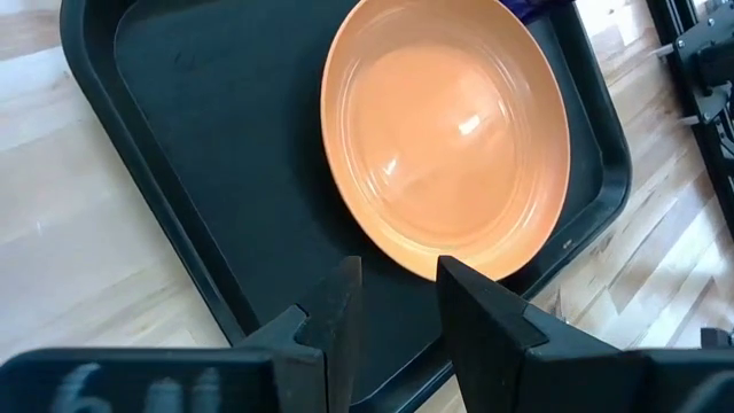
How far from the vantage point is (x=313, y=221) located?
272mm

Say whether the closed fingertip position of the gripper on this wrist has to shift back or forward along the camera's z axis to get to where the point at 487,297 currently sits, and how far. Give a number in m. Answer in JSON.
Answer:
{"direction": "back", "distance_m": 0.032}

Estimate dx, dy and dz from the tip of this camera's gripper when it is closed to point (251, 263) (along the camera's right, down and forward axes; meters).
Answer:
(-0.090, 0.017, 0.141)

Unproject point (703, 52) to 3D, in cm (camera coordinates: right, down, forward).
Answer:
(46.5, -21.9, 51.2)

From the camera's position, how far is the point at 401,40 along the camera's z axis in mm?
307

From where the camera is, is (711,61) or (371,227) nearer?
(371,227)

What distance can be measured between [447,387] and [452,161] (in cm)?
19.4

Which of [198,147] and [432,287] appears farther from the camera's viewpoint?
[432,287]

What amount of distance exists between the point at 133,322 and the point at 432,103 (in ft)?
0.89

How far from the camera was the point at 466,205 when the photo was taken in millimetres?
328

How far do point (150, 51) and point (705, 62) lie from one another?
0.67 metres

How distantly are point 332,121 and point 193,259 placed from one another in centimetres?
12.5

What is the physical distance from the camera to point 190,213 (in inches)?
9.23

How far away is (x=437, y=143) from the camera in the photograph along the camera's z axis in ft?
1.05

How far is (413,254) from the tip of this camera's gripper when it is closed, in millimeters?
169

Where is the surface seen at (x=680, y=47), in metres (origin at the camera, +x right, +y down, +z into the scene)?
(0.421, -0.220, 0.497)

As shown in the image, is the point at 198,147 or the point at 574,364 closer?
the point at 574,364

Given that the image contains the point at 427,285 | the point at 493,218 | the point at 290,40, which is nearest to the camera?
the point at 290,40

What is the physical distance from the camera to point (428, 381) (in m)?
0.28

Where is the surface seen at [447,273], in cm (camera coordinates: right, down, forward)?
(2.0, 1.6, 9.4)

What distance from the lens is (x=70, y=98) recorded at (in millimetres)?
212

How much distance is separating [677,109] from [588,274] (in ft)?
1.04

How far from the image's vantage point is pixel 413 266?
0.880ft

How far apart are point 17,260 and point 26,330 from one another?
1.48 inches

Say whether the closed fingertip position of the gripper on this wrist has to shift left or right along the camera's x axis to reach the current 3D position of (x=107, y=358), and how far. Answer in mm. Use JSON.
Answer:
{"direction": "left", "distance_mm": 35}

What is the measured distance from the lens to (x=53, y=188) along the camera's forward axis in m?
0.20

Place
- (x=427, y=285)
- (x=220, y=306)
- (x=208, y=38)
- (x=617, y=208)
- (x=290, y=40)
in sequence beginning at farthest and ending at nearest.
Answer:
(x=617, y=208) > (x=427, y=285) > (x=290, y=40) > (x=208, y=38) > (x=220, y=306)
